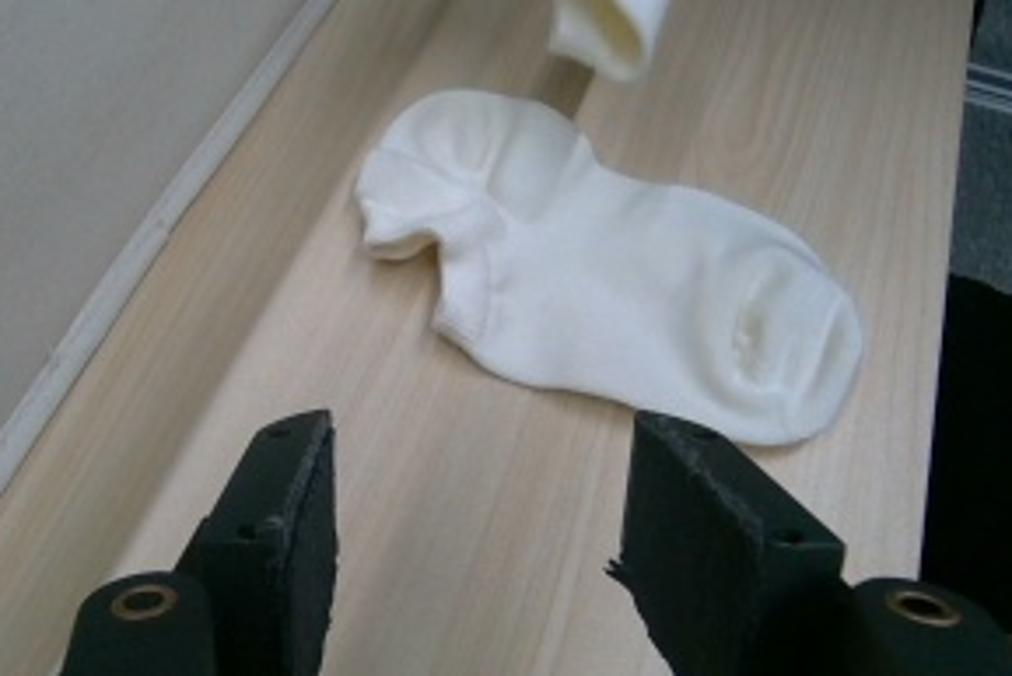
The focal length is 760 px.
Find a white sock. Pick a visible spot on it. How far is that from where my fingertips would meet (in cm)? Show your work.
Where the fingertips would meet: at (481, 471), depth ≈ 11.4 cm
White sock: at (635, 295), depth ≈ 22.3 cm
Ahead = object depth − fingertip depth = 22.3 − 11.4 = 10.9 cm
Right of the fingertips ≈ 5.4 cm
Down from the fingertips ≈ -4.4 cm
Total distance = √(ahead² + right² + down²) = √(10.9² + 5.4² + (-4.4)²) = 12.9 cm
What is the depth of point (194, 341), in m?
0.215
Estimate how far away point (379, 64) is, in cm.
26.6
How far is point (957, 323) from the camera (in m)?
0.337
